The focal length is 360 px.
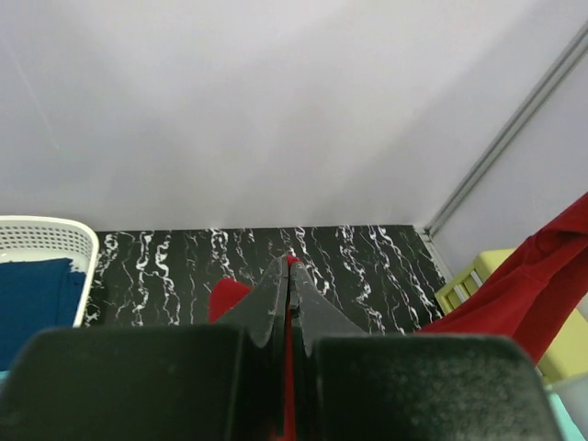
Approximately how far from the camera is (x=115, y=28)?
0.499 meters

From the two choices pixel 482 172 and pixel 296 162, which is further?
pixel 482 172

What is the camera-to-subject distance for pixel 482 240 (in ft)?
3.151

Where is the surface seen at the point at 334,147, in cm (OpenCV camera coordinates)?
(8.6, -16.6, 77.8)

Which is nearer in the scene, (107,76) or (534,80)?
(107,76)

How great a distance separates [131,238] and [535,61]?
0.945 m

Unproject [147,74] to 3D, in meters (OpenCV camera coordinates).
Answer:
(-0.232, -0.234, 0.558)

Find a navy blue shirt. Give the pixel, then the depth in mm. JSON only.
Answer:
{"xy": [36, 294], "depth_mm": 591}

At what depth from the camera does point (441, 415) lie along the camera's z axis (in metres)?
0.029

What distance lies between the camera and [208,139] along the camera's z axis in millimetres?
679

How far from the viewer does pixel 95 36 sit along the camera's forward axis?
499 millimetres

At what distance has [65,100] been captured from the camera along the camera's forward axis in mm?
555

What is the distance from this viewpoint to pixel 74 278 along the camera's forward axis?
0.631 metres

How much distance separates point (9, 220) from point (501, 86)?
3.364 feet

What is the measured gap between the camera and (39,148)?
0.605 meters

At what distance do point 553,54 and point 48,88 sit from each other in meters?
0.943

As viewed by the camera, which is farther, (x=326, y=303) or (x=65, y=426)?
(x=326, y=303)

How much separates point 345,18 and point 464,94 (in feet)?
1.108
